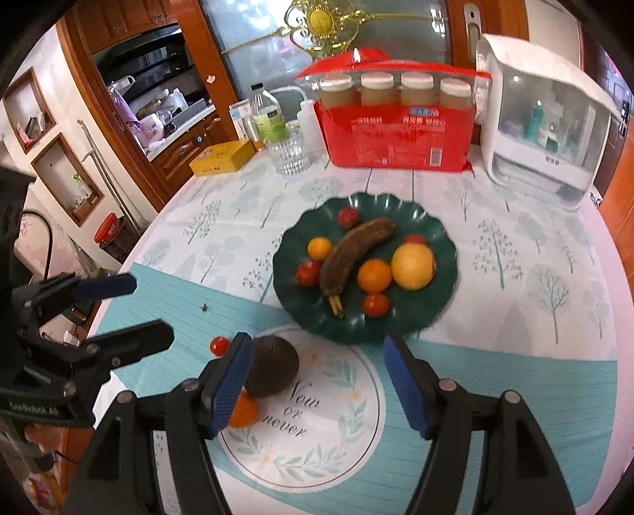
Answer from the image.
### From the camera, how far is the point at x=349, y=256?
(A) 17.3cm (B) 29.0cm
B

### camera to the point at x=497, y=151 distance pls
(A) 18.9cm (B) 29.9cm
B

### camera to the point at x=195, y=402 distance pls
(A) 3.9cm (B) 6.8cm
B

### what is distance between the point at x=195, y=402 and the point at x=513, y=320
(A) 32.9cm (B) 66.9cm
A

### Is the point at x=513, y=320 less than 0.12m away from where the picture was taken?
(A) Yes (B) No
B

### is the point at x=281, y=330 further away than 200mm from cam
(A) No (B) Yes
B

